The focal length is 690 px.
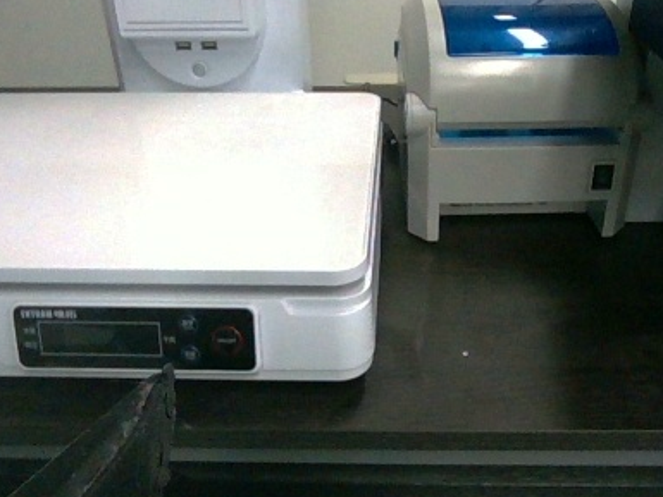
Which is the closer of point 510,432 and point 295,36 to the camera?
point 510,432

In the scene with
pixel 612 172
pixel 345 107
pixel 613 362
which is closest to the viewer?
pixel 613 362

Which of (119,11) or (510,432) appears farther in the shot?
(119,11)

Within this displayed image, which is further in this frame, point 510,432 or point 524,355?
point 524,355

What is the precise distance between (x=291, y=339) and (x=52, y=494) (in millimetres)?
303

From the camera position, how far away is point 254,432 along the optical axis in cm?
39.1

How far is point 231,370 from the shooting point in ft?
1.267

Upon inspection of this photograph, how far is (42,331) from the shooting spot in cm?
38.7

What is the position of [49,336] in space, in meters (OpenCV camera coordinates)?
(-0.150, 0.047, 0.387)

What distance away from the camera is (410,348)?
44.7cm

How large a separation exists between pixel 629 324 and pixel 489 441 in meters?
0.143

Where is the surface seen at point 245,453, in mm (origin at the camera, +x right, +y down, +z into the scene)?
(-48, 115, 399)

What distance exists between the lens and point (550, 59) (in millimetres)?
484

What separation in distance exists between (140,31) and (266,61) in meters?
0.115

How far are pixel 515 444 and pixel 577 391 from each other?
0.054 m

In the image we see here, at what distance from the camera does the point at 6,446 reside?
0.408 m

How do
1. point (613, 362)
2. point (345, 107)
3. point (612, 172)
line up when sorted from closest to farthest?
point (613, 362), point (612, 172), point (345, 107)

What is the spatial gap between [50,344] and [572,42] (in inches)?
15.41

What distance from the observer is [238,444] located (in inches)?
15.59

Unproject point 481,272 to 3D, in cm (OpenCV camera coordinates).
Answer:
(11.3, 1.8, 52.1)

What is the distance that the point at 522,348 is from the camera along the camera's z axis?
0.442 m

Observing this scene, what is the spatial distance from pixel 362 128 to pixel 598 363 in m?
0.243

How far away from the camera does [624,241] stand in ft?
1.789
